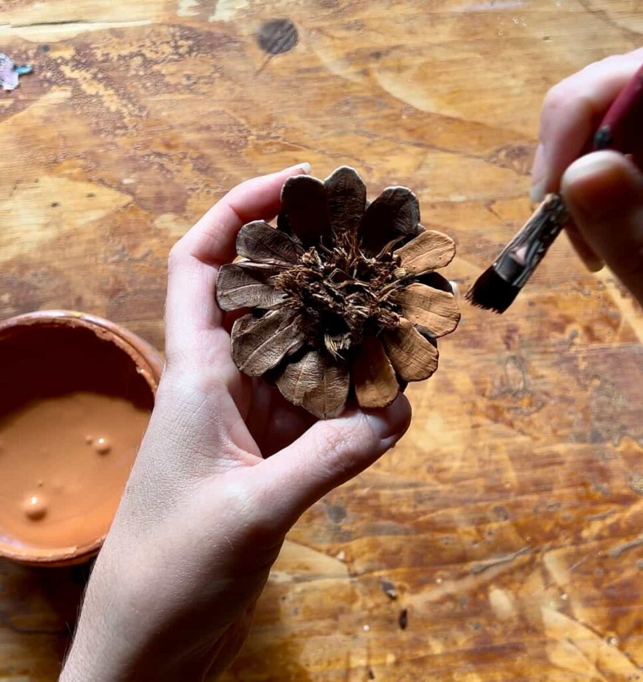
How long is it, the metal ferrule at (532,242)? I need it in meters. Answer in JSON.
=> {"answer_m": 0.032}
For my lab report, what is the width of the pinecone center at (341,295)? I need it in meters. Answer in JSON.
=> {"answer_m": 0.041}
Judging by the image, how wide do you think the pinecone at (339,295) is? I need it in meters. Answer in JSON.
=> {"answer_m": 0.081}
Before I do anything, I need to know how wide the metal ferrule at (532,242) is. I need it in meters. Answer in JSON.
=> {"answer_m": 0.011}
